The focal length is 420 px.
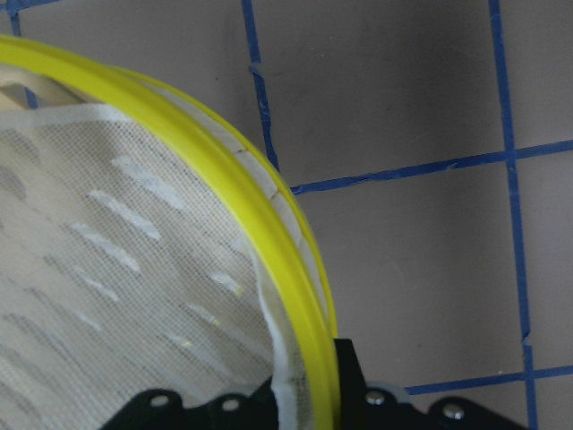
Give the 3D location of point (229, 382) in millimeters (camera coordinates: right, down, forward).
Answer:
(-26, 74, 184)

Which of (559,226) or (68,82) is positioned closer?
(68,82)

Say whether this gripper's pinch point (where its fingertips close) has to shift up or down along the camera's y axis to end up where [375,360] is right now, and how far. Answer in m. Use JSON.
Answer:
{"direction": "down", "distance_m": 0.100}

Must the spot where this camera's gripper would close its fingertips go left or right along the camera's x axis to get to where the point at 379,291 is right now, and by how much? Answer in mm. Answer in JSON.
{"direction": "right", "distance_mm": 85}

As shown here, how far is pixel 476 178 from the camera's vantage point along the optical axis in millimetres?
421

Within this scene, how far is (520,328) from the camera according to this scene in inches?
17.25

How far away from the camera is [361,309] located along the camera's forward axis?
0.446m

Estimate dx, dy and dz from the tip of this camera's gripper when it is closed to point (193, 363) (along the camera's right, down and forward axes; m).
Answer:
(-0.054, 0.008, 0.025)

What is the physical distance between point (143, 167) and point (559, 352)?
0.470 meters

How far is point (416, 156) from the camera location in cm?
42.1

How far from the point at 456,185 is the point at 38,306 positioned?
0.374m

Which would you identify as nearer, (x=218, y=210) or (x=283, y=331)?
(x=283, y=331)

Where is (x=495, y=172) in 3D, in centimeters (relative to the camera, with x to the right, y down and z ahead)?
(20.8, -4.3, 41.9)

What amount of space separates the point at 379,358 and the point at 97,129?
15.28 inches

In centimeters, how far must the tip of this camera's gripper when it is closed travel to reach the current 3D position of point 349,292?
29.0

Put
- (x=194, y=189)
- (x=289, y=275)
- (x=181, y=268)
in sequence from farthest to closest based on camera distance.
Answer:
(x=181, y=268) > (x=194, y=189) > (x=289, y=275)

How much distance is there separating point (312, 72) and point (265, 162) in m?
0.301

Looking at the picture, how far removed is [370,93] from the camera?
41.6 cm

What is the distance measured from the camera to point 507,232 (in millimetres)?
426

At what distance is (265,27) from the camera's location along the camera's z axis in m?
0.413

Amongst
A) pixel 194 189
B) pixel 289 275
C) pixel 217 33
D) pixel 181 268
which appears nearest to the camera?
pixel 289 275

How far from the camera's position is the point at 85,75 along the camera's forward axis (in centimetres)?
11.9

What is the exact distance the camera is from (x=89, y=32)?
0.424 meters

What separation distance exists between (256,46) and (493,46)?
0.232 m

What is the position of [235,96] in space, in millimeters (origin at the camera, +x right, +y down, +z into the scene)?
(-53, -121, 424)

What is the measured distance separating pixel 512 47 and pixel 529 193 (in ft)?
0.470

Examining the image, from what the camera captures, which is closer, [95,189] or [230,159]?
[230,159]
